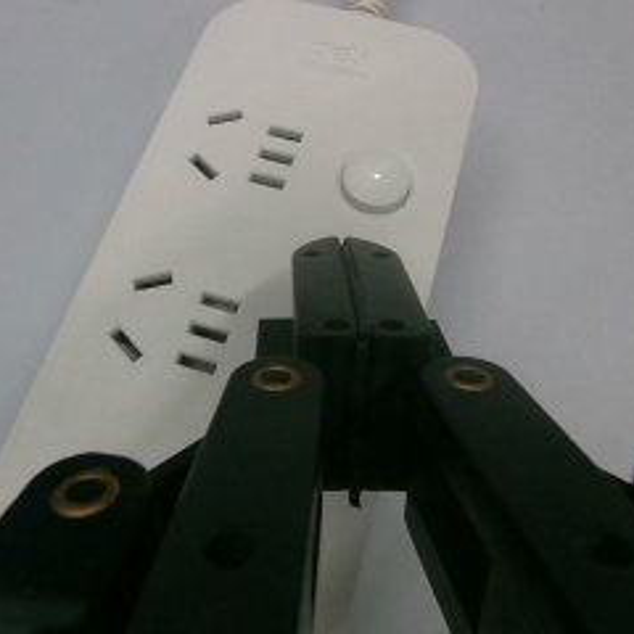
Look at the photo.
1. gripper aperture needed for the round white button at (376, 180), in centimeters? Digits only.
1.5
